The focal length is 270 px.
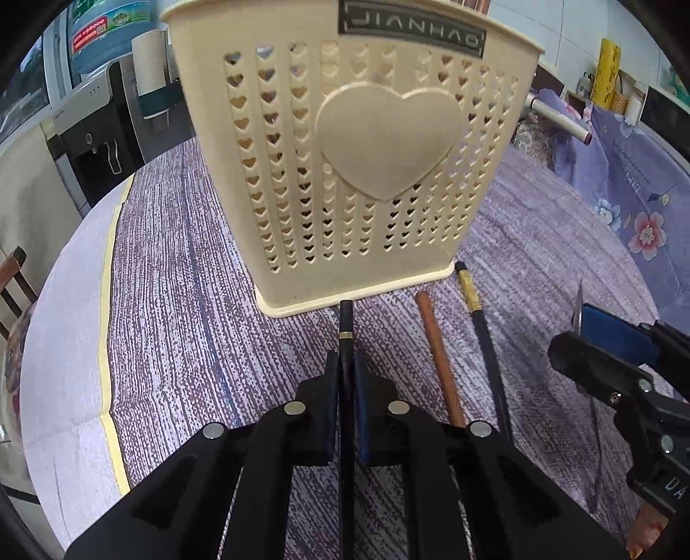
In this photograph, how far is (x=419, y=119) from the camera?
7.5 cm

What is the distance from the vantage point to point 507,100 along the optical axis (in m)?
0.072

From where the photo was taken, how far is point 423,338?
5.61 inches

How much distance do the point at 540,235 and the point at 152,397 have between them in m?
0.339

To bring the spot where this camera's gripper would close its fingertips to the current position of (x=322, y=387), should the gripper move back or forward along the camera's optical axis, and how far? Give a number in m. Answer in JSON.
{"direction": "back", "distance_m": 0.038}

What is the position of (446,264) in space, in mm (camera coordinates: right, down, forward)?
(66, -16, 164)

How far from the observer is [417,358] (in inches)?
5.33

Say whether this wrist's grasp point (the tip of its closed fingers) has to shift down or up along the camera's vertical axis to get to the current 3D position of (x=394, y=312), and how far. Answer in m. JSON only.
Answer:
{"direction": "up", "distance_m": 0.022}

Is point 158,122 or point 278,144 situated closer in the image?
point 278,144

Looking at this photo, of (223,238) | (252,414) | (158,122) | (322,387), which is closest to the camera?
(322,387)

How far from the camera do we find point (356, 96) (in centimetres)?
6.4

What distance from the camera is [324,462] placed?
0.065 metres

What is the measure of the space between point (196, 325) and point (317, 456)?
117 mm

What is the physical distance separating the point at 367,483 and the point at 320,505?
0.024 meters

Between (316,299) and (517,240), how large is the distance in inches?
7.23

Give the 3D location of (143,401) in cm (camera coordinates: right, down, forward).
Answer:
(-11.7, 6.4, 10.9)

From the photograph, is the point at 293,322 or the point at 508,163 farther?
the point at 508,163

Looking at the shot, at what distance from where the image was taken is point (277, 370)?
13.0 centimetres

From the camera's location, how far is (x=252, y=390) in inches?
4.81

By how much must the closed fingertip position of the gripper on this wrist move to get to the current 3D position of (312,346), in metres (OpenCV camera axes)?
(-0.018, -0.004, 0.008)

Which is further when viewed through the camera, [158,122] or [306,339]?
[158,122]

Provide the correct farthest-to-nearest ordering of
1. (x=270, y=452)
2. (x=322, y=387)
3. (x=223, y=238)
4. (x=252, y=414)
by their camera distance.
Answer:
1. (x=223, y=238)
2. (x=252, y=414)
3. (x=322, y=387)
4. (x=270, y=452)

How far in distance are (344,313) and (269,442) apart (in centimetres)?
8.8

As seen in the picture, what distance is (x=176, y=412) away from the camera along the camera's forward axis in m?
0.110

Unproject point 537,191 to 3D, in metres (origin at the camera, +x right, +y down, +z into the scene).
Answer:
(0.252, -0.130, 0.263)

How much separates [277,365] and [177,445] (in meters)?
0.073

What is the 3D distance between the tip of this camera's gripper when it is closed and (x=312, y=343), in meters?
0.021
